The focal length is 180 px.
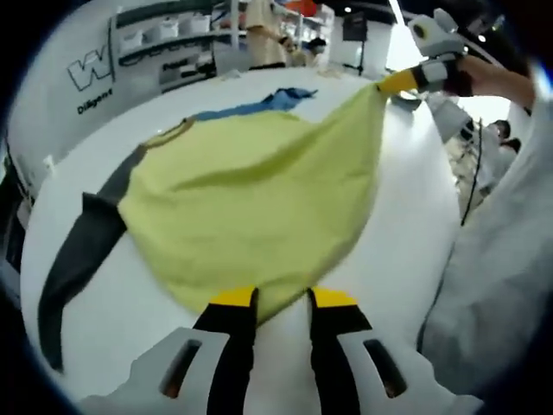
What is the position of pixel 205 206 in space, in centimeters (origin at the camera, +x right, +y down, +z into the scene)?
(-7.8, -0.2, 17.8)

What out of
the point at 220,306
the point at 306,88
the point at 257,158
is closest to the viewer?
the point at 220,306

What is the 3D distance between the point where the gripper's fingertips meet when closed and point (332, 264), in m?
0.05

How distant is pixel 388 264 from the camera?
5.69 inches

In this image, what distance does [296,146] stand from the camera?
8.20 inches

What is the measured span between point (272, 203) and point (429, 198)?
0.23m

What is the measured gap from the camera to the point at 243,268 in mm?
137

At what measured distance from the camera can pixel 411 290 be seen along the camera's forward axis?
125mm

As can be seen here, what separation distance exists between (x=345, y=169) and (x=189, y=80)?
2296mm

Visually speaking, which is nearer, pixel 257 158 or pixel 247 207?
pixel 247 207

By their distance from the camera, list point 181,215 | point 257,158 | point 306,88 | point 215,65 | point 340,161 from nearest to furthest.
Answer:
point 181,215, point 340,161, point 257,158, point 306,88, point 215,65

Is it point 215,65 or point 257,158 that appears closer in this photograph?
point 257,158

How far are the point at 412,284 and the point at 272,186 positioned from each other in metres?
0.18

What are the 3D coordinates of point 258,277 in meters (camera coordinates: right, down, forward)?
(-0.017, 0.053, 0.133)

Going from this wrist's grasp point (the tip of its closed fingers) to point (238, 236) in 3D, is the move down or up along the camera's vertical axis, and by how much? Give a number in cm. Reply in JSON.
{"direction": "up", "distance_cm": 2.6}

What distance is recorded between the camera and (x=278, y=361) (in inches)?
3.69

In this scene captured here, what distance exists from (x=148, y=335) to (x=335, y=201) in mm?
217

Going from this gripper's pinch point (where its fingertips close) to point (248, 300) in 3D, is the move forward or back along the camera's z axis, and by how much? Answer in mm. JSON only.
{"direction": "back", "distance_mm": 31}

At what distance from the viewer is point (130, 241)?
0.15 meters

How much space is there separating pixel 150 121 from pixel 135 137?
0.319 ft

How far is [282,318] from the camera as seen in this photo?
116mm

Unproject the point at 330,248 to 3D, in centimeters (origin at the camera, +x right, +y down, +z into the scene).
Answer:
(4.3, 3.5, 15.2)

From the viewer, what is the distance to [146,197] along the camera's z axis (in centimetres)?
17.7

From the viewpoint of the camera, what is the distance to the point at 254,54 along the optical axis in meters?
1.08

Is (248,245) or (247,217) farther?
(247,217)

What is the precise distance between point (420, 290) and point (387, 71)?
4125 millimetres

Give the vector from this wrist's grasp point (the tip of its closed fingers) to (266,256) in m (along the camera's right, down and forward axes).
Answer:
(-0.009, -0.011, 0.021)
